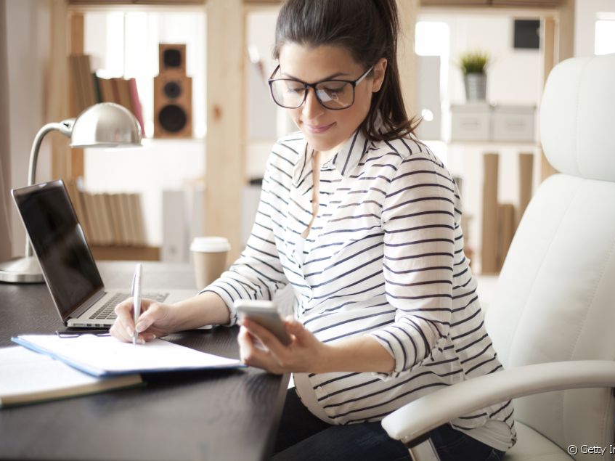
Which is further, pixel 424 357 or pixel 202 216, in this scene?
pixel 202 216

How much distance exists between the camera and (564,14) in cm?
275

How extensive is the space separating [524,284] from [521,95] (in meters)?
2.94

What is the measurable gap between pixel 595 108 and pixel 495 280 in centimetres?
177

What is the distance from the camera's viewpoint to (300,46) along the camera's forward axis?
1061mm

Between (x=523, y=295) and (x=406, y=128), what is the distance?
44 cm

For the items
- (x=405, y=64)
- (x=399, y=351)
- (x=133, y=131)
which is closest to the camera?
(x=399, y=351)

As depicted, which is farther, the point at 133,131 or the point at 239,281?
the point at 133,131

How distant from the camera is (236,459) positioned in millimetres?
651

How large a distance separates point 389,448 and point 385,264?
27 centimetres

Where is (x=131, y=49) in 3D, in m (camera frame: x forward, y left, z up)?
(3.35, 0.86, 0.89)

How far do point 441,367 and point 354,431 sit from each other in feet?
0.56

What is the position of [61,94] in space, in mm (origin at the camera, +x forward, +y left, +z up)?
(2785, 1000, 551)

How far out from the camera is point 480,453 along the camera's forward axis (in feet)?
3.47

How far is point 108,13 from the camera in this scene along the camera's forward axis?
2928mm

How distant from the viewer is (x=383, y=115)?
1.16 metres

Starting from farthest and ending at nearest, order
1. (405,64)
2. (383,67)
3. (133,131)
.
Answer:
(405,64), (133,131), (383,67)

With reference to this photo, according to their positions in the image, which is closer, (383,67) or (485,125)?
(383,67)

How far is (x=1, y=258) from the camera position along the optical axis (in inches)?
82.0

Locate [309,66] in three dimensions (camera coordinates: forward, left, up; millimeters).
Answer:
(1053, -3, 252)

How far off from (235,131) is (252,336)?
1969 millimetres

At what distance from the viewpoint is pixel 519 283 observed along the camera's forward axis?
1368mm

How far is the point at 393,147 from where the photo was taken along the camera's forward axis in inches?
43.1
